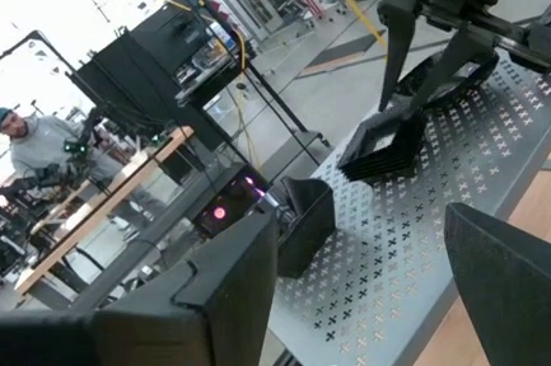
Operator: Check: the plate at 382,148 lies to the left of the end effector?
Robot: Nope
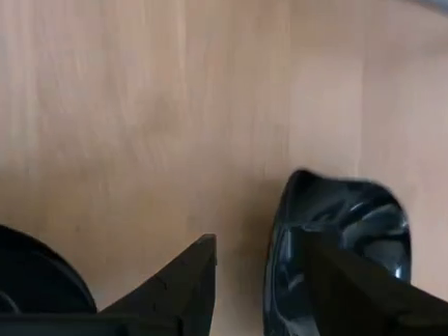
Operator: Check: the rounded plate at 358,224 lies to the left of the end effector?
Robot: Nope
